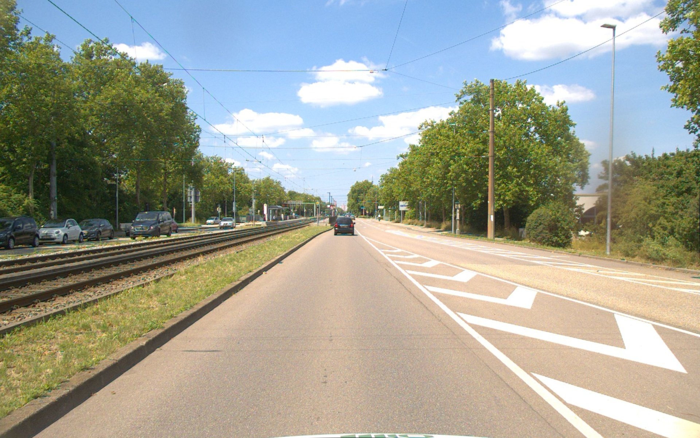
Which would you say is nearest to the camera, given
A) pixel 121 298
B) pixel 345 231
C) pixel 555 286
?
pixel 121 298

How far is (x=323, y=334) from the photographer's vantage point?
25.6 ft

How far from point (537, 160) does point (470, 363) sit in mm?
46689

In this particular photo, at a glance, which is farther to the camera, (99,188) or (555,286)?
(99,188)

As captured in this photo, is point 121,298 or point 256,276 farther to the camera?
point 256,276

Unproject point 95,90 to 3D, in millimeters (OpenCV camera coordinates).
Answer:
(-24688, -11296, 55857)

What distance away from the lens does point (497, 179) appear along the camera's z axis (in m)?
51.0

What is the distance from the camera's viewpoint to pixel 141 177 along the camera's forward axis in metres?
70.3

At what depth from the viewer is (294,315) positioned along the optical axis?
30.6 ft

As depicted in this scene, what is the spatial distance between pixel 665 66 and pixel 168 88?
196 ft

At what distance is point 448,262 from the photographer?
846 inches

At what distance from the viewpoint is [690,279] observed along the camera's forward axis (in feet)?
57.2

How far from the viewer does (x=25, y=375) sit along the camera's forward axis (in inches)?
208

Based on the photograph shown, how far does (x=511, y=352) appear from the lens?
6.82m

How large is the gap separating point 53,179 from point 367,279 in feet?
135

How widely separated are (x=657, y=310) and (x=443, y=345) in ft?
18.4

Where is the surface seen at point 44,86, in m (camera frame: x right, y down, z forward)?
(-22.46, -8.84, 42.50)

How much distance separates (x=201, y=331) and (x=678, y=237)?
21.2 meters

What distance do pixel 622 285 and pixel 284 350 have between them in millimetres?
11267

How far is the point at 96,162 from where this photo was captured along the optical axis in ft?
161

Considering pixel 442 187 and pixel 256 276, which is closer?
pixel 256 276

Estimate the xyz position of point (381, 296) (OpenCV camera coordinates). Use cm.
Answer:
(52, 154, 1177)

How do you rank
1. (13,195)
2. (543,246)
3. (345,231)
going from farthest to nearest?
(345,231) > (13,195) > (543,246)
